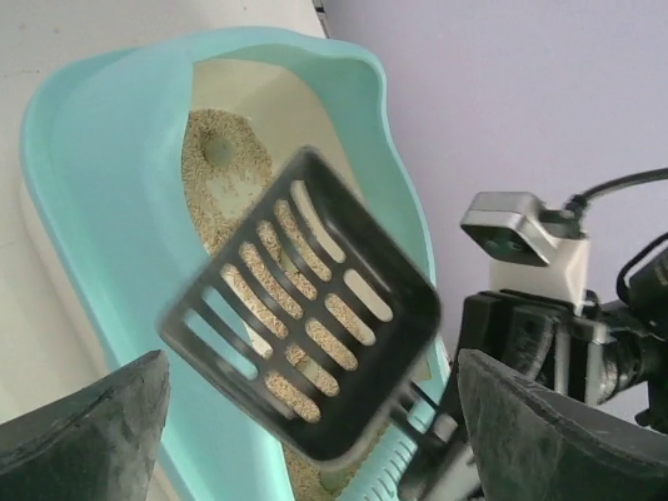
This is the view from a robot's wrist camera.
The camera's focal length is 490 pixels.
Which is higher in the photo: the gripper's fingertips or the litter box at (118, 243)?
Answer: The litter box at (118, 243)
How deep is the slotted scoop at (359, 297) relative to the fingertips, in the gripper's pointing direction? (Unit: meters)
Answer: About 0.068m
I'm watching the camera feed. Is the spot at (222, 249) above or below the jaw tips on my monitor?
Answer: Above
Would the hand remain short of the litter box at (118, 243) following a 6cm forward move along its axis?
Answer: Yes
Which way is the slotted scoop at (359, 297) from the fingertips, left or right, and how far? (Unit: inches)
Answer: 0.8in to the right
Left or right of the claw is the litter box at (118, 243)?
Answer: Left
